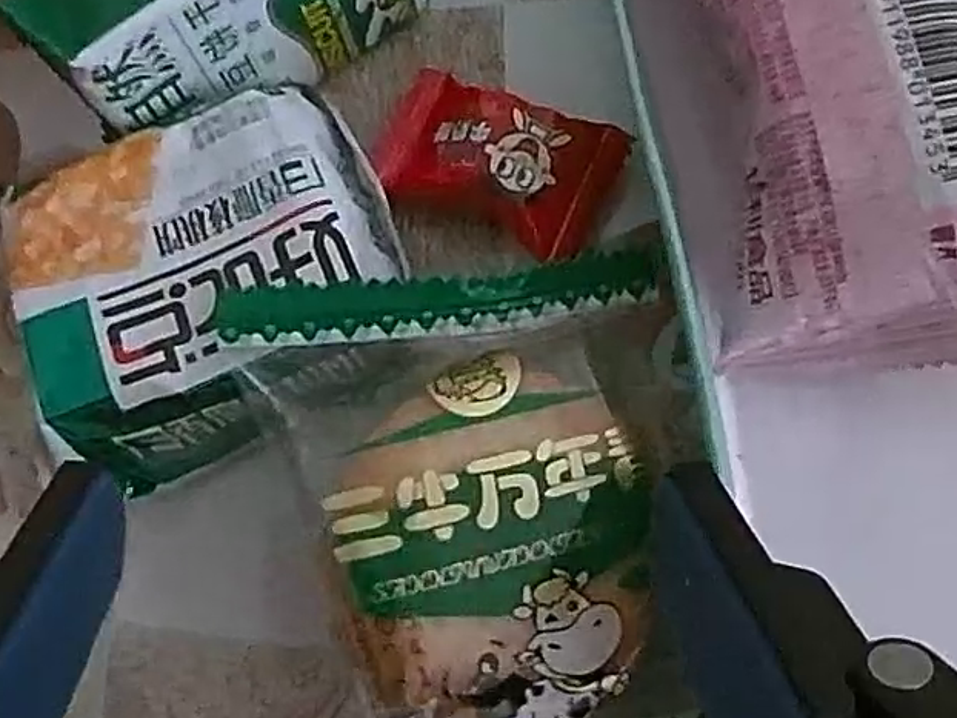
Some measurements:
1. In this photo, with respect to the pink packet, does the small red candy appear left or right?
left
2. Does the width of the small red candy exceed 0.05 m?
Nope.
